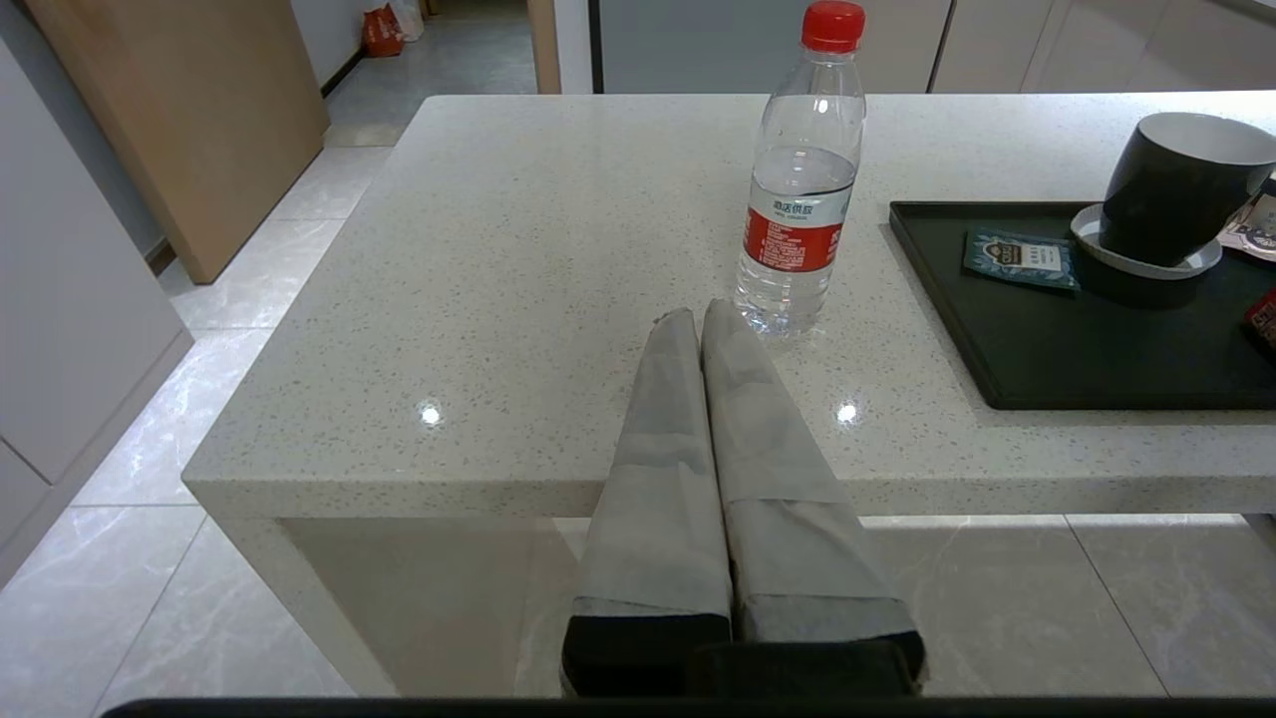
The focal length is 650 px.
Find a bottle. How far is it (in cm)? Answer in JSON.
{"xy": [801, 189], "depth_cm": 38.7}
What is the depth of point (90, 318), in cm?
136.8
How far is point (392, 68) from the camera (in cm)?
293.3
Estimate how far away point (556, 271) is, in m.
0.525
